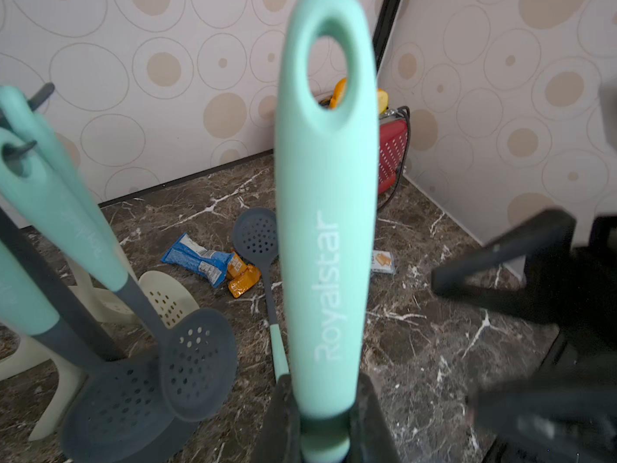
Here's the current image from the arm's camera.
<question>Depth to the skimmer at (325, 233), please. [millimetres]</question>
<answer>56</answer>
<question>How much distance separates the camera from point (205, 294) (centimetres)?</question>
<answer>51.8</answer>
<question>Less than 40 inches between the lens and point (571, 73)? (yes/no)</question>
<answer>Yes.</answer>
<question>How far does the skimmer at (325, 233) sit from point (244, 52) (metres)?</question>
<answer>0.652</answer>
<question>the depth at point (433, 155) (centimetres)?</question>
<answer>77.9</answer>
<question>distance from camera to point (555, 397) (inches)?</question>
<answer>3.7</answer>
